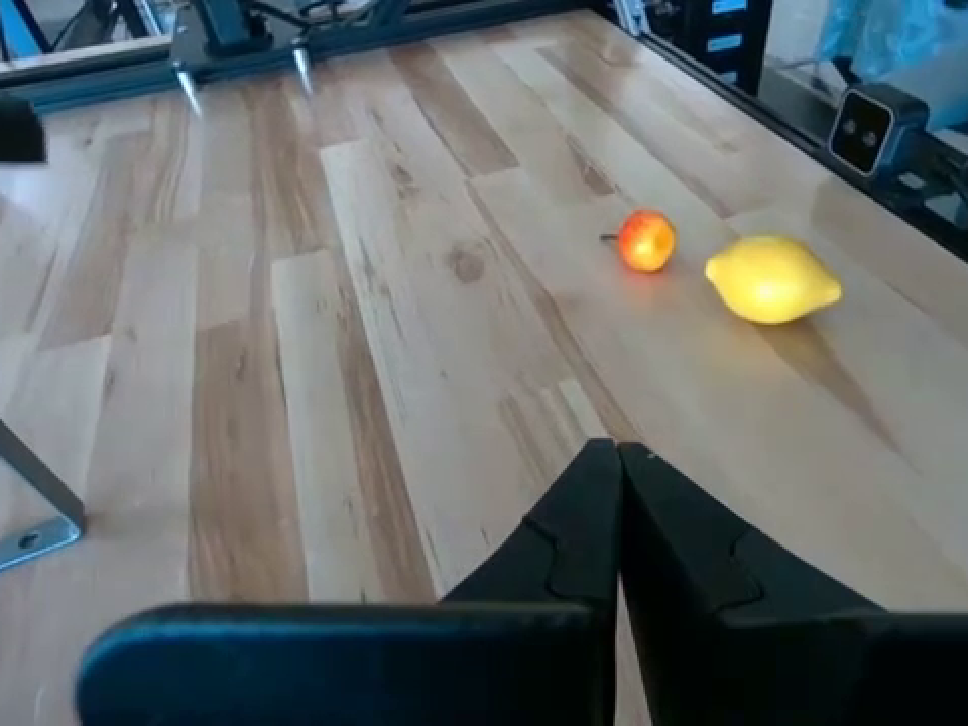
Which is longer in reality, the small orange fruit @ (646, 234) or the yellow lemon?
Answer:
the yellow lemon
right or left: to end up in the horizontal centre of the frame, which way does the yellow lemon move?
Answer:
left
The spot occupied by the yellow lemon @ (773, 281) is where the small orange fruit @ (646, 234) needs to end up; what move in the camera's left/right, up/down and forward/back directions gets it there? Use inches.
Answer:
right 2.1 inches, down 1.2 inches and back 1.8 inches
